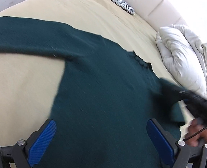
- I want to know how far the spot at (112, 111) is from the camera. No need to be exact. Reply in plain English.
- Looks like 8 in.
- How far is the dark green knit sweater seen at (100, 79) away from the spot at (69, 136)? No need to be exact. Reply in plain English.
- 5 in
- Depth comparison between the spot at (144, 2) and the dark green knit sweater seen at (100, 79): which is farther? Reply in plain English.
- Probably the spot at (144, 2).
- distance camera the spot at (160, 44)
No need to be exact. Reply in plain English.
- 35 in, roughly.
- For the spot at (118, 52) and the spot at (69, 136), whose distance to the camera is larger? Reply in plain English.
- I think the spot at (118, 52).
